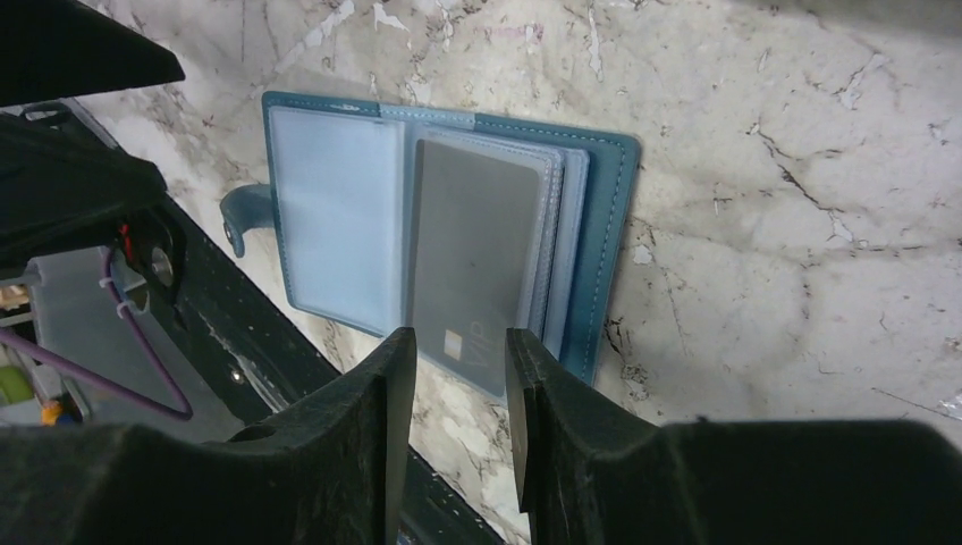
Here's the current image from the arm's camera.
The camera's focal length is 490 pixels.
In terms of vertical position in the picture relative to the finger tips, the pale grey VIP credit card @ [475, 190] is further up.
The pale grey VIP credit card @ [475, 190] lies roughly 5 cm from the fingertips.
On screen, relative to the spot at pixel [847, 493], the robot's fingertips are higher.
